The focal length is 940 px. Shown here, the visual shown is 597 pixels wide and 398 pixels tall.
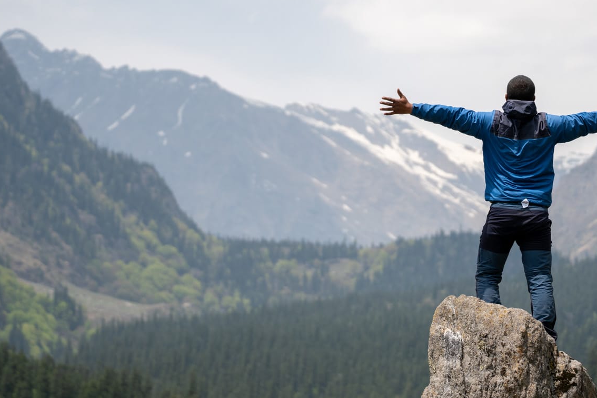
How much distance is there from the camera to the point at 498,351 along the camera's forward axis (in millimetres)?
18042

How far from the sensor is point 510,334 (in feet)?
58.9

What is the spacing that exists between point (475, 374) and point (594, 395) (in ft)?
9.18

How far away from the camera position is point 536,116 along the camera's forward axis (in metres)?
18.3

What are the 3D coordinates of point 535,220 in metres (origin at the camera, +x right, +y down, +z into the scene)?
(4.67, 0.43, 18.23)

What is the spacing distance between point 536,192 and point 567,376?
12.3ft

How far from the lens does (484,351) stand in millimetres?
18158

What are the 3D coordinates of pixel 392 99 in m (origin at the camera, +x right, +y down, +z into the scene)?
(1.85, -1.95, 18.32)

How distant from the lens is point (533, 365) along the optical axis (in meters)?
17.9

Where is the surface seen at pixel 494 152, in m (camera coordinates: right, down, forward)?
(3.96, -0.93, 18.72)

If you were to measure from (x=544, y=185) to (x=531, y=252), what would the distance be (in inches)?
54.4

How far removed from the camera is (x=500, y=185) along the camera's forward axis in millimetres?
18581

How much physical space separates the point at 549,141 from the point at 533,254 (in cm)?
229

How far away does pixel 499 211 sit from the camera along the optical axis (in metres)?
18.4

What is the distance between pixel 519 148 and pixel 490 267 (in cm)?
252

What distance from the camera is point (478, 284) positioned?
19.5 m

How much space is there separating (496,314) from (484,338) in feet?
1.78

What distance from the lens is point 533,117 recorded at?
18.4 m
